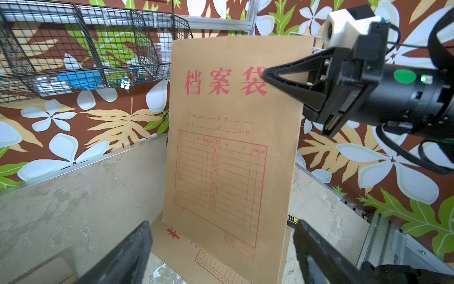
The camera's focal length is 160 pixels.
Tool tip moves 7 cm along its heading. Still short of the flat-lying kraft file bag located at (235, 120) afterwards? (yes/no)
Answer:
yes
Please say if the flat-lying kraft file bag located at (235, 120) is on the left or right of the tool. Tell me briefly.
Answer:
The flat-lying kraft file bag located at (235, 120)? right.
